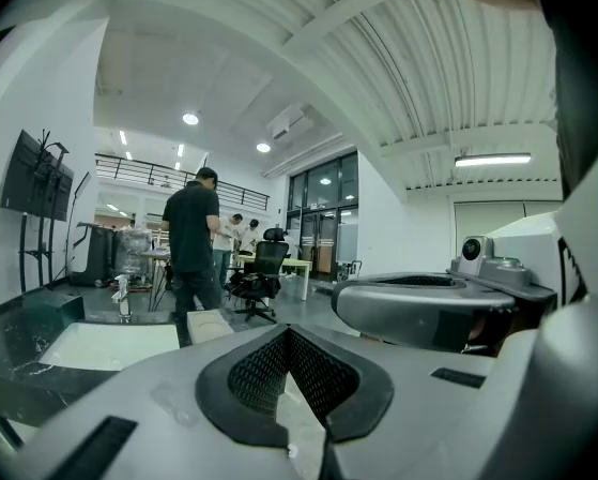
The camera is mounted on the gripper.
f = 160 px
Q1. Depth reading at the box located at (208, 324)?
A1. The z-distance from the camera to the box located at (208, 324) is 0.44 m.

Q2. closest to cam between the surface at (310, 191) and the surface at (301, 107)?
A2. In this photo, of the surface at (310, 191) and the surface at (301, 107), the one closer to the camera is the surface at (301, 107).

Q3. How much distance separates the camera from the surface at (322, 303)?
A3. The surface at (322, 303) sits 2.86 m from the camera.

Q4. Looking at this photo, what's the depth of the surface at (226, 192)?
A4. The range from the camera to the surface at (226, 192) is 5.84 m.

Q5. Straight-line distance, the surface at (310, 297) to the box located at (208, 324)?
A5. The actual distance between the surface at (310, 297) and the box located at (208, 324) is close to 2.97 m.

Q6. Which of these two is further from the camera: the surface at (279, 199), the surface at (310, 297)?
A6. Between the surface at (279, 199) and the surface at (310, 297), the greater distance from the camera belongs to the surface at (279, 199).

